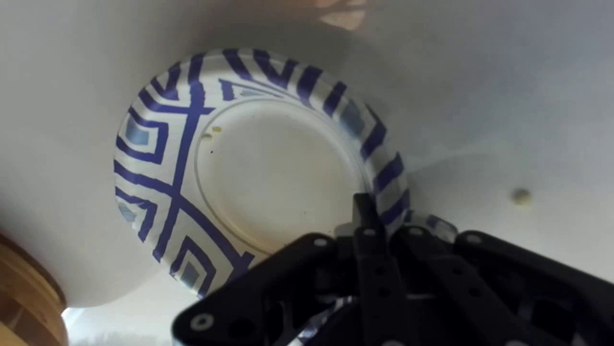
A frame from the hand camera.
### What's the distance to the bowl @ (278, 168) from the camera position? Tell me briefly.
Maybe 19.3 cm.

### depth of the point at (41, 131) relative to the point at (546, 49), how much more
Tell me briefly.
Depth difference is 10.6 cm.

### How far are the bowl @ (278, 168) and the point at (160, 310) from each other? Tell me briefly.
24.3 cm

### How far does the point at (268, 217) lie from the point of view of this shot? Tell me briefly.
I'd estimate 21.3 cm.

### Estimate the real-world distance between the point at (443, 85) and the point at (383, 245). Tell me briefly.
It's about 7.2 cm.

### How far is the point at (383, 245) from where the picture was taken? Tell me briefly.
The depth is 12.0 cm.

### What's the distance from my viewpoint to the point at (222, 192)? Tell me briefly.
The point at (222, 192) sits about 21.1 cm away.

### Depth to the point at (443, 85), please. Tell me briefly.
I'd estimate 14.4 cm.

